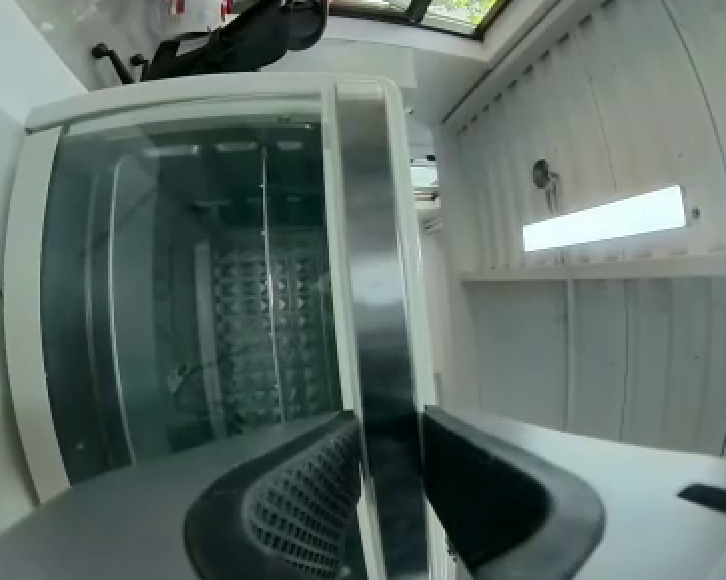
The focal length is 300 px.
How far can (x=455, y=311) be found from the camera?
11.435 feet

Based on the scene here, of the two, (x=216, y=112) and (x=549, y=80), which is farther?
(x=549, y=80)

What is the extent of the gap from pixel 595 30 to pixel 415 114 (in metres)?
2.125

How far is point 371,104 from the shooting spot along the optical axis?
13.5 cm

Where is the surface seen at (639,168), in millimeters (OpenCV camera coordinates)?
(1681, -729, 1326)

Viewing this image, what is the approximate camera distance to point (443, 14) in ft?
6.419

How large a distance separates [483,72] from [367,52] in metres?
1.249

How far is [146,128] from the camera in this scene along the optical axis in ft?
0.512

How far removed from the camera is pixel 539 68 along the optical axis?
76.70 inches

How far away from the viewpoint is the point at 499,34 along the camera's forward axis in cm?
194.2

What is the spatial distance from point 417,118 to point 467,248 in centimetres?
170.3

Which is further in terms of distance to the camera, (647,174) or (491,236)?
(491,236)

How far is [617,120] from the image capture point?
1400mm

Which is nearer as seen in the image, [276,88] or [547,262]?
[276,88]

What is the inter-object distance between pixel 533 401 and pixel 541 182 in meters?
2.062

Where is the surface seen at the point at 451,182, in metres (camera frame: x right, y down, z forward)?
(1.078, -1.321, 3.446)

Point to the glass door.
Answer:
(174, 305)

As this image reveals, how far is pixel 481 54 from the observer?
2.175 m
